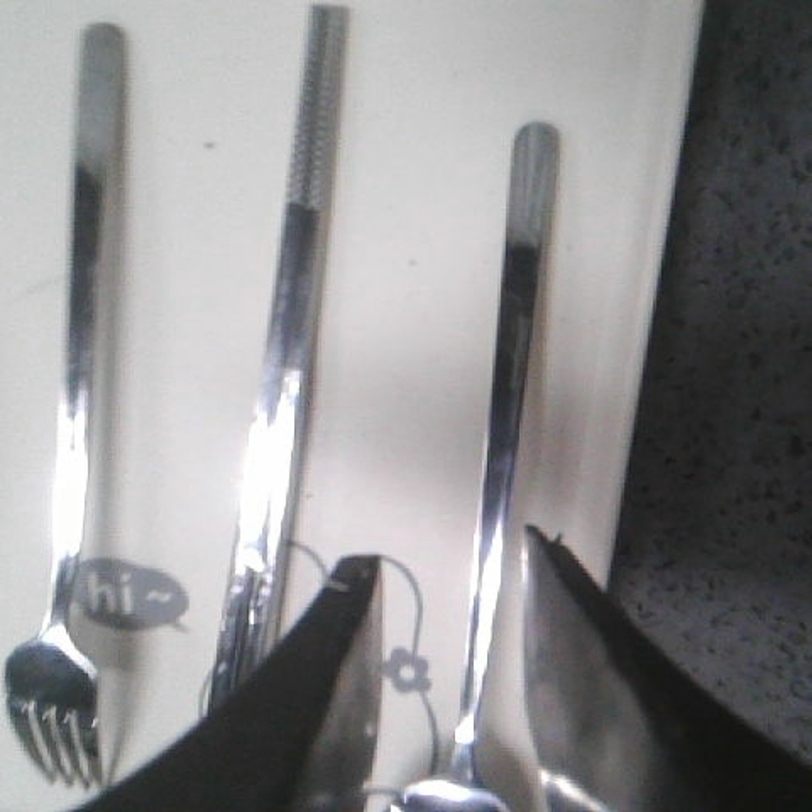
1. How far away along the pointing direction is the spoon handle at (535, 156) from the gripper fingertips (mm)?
The spoon handle at (535, 156): 83 millimetres.
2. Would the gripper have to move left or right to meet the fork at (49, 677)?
The fork at (49, 677)? left.
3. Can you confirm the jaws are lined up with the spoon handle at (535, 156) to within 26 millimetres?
No
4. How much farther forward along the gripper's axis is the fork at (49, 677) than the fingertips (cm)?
Estimated 6.7 centimetres.
